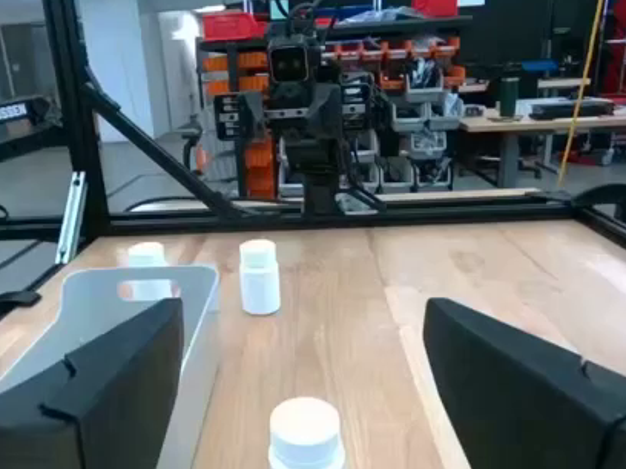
Q1. how far left right up down to get on the bottle at x=307, y=459
A1. right: 0.016 m; down: 0.132 m

Q2. Work out how much the end effector should move sideways and vertically to point at the cap at x=304, y=422.
A2. right: 0.015 m; down: 0.122 m

Q3. Find the distance between the bottle at x=307, y=459 and the camera.
A3. roughly 0.239 m

